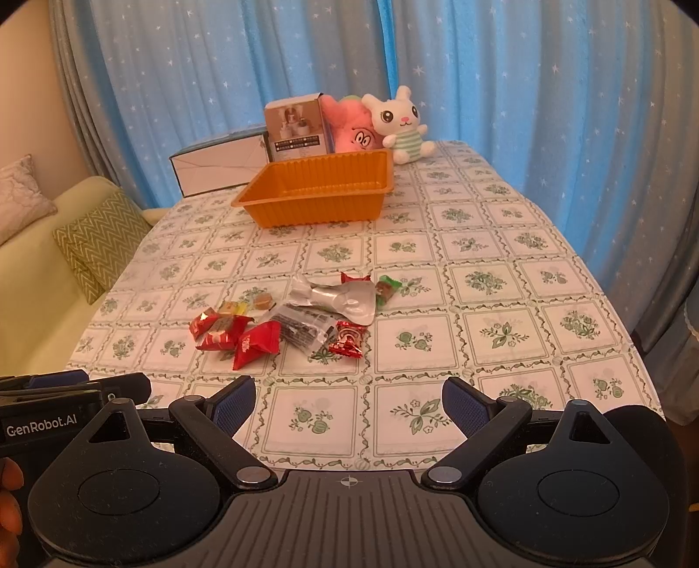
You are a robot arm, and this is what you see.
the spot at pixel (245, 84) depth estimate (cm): 89.9
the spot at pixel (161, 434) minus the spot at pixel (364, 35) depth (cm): -59.0
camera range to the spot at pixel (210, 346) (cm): 35.1
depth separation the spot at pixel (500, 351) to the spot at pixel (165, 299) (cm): 15.2
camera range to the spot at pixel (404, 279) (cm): 42.1
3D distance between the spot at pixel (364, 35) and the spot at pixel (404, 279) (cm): 73.3
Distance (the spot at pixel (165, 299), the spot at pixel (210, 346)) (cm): 18.6
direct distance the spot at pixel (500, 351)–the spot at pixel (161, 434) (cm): 32.0
